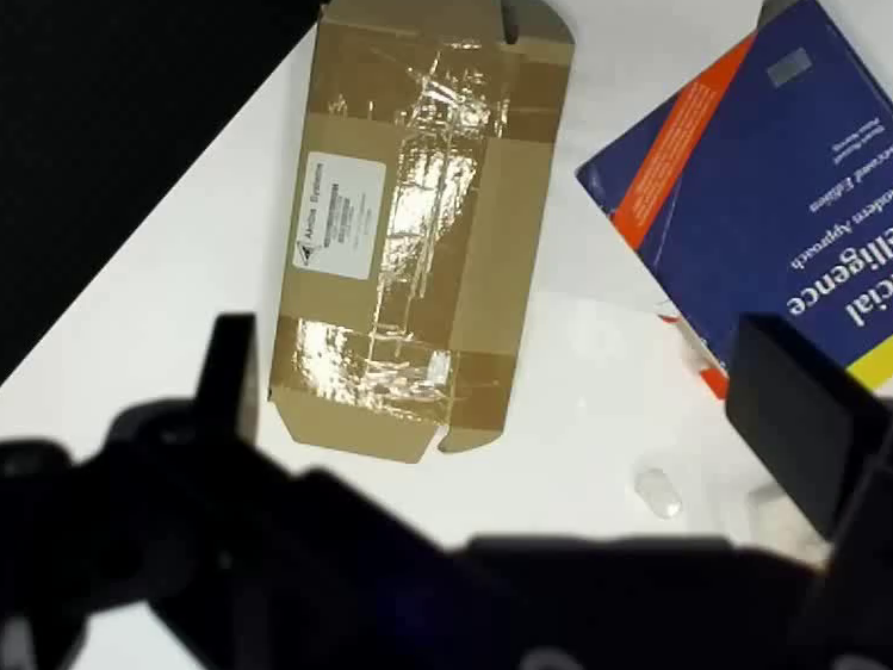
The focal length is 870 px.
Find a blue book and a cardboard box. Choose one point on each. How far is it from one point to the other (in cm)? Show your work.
Blue book: at (798, 162), depth ≈ 54.4 cm
Cardboard box: at (416, 219), depth ≈ 52.6 cm
Gap in the image plane ≈ 24.2 cm
Depth gap = 54.4 - 52.6 = 1.8 cm
Total distance = sqrt(gap in the image plane^2 + depth gap^2) = sqrt(24.2^2 + 1.8^2) = 24.3 cm
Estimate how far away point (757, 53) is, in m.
0.533
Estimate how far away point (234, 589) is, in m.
0.098
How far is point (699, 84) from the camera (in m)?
0.541
